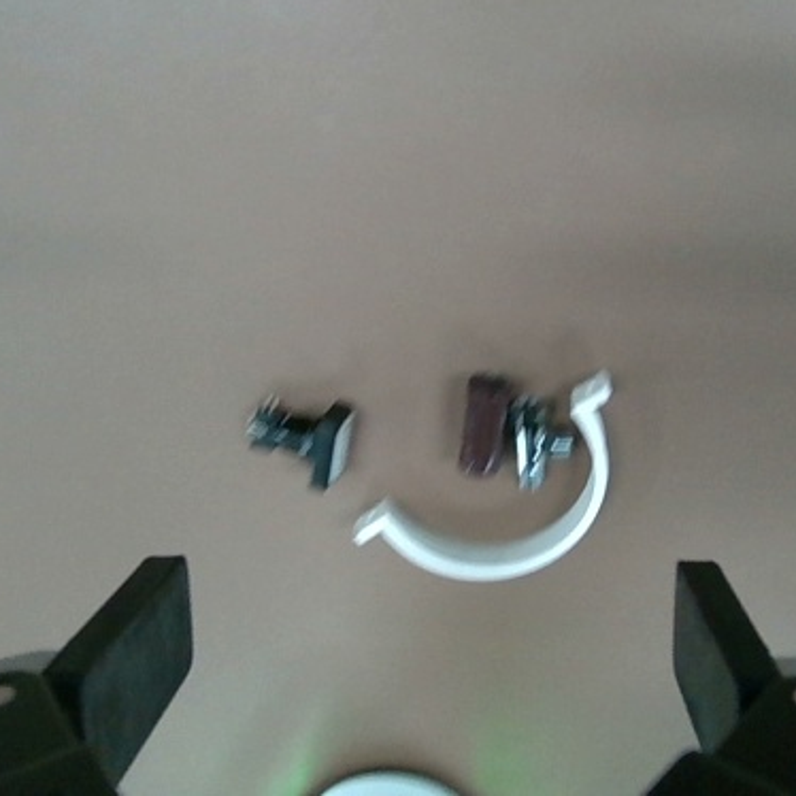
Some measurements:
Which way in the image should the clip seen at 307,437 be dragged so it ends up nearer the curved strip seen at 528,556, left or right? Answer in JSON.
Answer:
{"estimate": "right"}
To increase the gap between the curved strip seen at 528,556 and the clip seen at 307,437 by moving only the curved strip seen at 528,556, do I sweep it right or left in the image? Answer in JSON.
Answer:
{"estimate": "right"}
